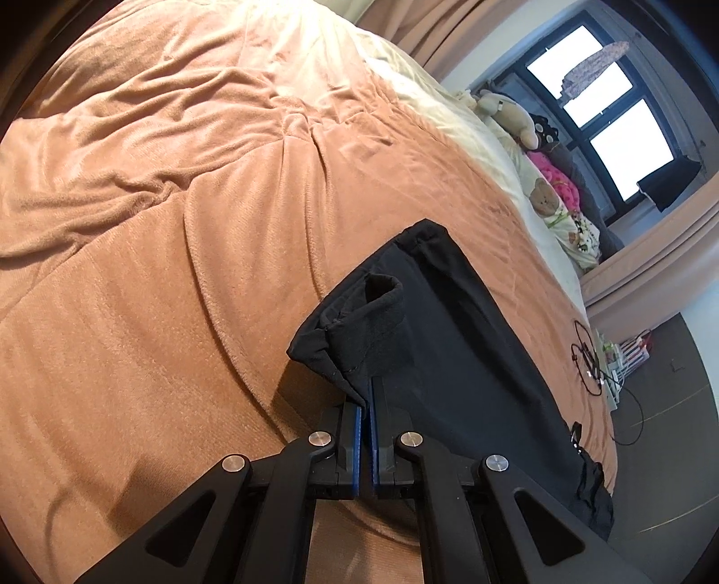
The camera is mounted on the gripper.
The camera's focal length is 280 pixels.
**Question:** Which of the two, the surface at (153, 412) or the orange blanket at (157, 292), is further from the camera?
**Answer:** The orange blanket at (157, 292)

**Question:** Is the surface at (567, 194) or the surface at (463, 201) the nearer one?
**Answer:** The surface at (463, 201)

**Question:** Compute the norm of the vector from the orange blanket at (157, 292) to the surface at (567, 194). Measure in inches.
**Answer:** 65.5 inches

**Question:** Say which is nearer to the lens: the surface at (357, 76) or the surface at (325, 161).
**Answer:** The surface at (325, 161)

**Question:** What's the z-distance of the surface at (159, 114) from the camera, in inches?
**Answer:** 6.5 inches

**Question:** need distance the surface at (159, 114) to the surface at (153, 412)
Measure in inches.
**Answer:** 10.4 inches

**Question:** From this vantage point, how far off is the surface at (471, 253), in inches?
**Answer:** 13.9 inches

